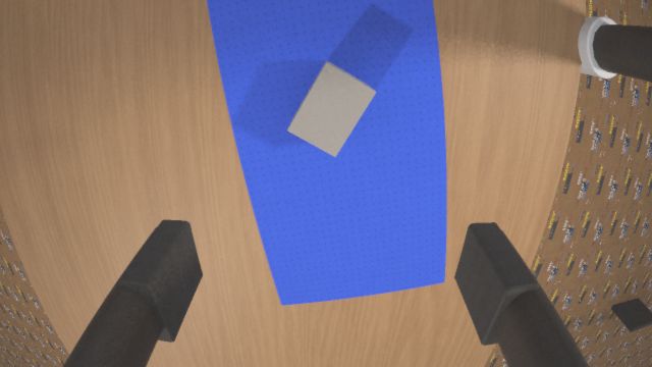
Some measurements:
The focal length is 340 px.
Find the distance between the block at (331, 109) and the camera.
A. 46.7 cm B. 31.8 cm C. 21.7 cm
B
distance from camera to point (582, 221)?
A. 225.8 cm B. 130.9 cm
B
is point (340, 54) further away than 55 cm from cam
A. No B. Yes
A
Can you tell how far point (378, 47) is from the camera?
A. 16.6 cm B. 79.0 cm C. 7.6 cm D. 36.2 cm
D
